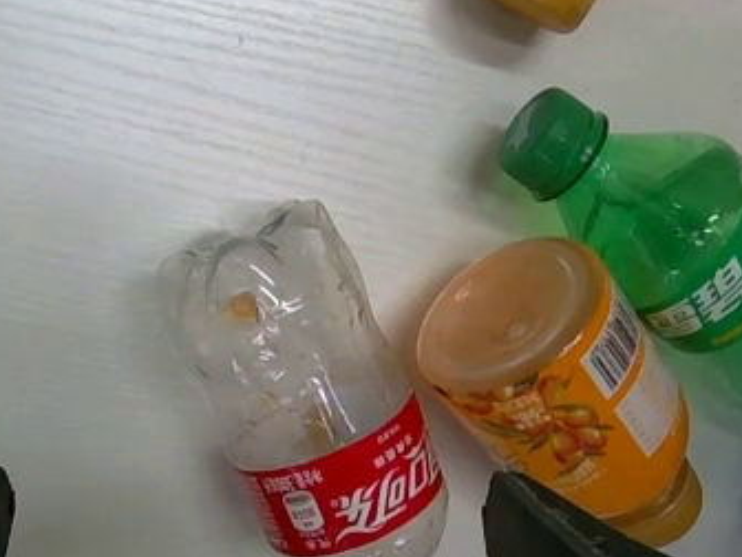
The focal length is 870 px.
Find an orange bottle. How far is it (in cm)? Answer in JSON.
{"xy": [535, 348], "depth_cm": 25.0}
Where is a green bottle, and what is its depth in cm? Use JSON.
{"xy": [729, 270], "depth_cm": 26.5}
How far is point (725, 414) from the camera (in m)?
0.341
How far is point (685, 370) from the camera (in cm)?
33.3
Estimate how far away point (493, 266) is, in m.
0.278
